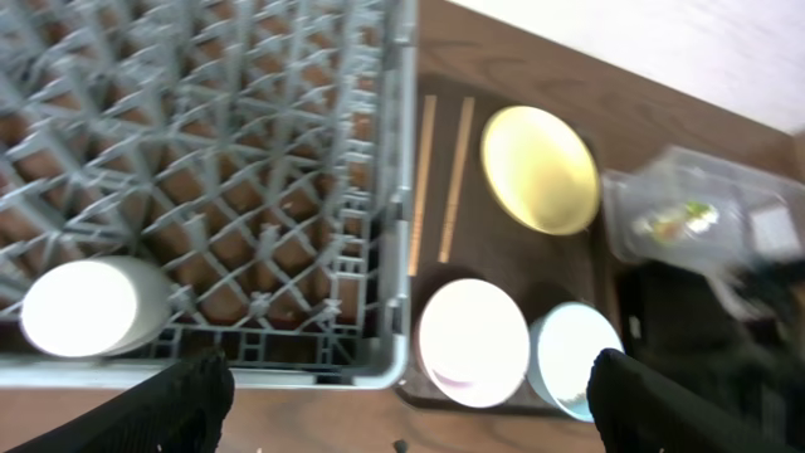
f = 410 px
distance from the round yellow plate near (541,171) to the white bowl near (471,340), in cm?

~25.9 cm

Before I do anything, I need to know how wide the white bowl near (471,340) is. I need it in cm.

It measures about 12.6 cm.

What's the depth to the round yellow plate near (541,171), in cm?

Roughly 56.2 cm from the viewpoint.

